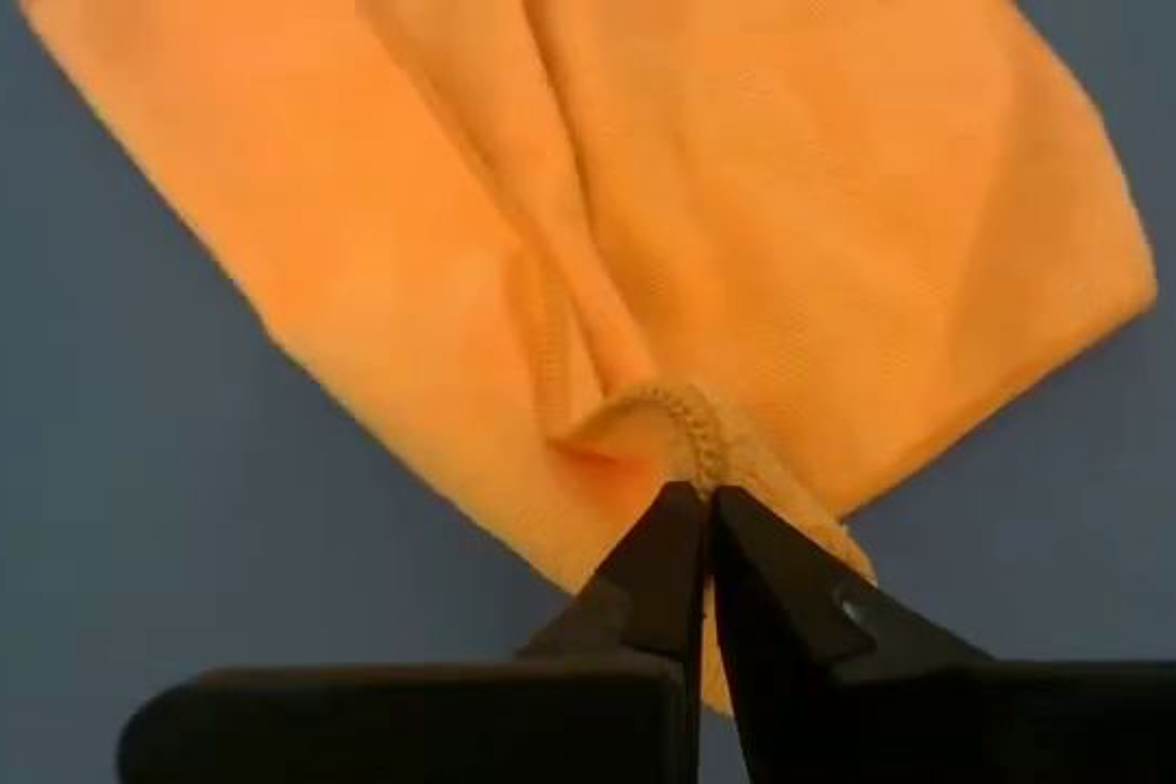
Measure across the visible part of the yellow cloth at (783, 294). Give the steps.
Real size ~ 26.2 cm
Endpoints: (245, 294), (1153, 294)
Size in pixels = 1153 - 245 = 908 px
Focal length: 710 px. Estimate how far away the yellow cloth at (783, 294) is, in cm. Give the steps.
Distance = focal length * real size / size in pixels = 710 * 26.2 / 908 = 20.5 cm
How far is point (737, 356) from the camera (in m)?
0.20
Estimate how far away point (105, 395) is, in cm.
19.9
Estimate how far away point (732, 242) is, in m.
0.21
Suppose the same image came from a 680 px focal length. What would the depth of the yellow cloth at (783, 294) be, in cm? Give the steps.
Distance = focal length * real size / size in pixels = 680 * 26.2 / 908 = 19.6 cm
